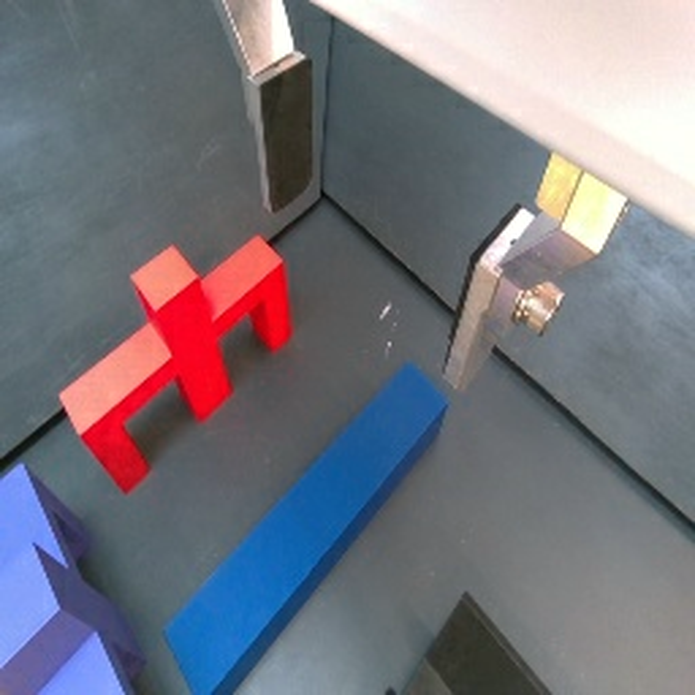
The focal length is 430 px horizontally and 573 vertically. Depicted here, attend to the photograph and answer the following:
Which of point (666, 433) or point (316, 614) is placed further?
point (666, 433)

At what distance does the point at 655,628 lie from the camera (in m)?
0.259

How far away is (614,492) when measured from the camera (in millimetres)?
298

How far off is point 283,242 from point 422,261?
0.442ft

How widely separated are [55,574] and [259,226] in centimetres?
28.4

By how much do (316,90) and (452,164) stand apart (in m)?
0.140

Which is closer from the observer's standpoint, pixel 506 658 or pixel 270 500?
pixel 506 658

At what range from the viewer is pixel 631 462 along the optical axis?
0.976ft

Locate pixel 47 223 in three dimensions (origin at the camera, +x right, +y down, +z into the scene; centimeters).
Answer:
(-21.5, -7.0, 31.0)

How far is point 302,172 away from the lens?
0.500 feet

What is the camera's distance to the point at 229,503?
296mm

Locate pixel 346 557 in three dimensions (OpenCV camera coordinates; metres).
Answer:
(0.004, 0.102, 0.279)

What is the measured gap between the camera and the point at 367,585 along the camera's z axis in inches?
10.66

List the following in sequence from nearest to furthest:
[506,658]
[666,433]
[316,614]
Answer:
[506,658] → [316,614] → [666,433]

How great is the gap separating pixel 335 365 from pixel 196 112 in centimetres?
20.2

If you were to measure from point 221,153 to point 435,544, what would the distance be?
301 millimetres

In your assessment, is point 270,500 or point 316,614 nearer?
point 316,614

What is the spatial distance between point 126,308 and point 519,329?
1.054 ft

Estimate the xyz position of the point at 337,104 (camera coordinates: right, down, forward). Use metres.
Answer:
(-0.001, -0.170, 0.391)

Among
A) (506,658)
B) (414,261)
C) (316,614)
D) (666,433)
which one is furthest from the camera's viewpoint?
(414,261)

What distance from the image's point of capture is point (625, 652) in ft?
0.829

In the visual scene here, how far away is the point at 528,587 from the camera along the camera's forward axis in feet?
0.885

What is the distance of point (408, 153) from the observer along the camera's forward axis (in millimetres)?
354
